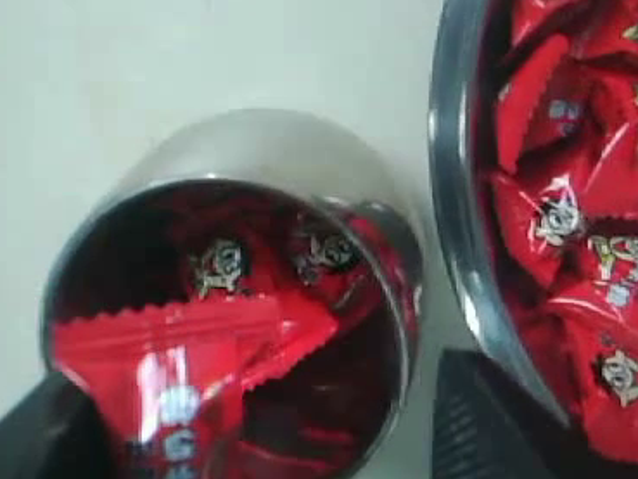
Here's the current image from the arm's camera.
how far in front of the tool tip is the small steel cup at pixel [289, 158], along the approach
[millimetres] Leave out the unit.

56

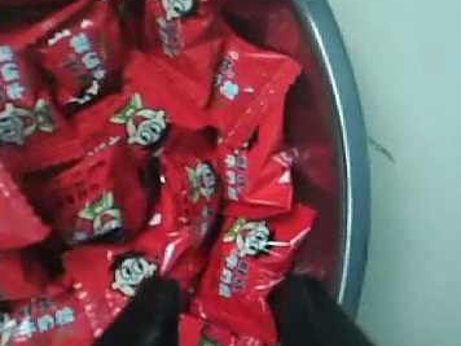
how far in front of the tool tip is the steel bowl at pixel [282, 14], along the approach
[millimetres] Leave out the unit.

69

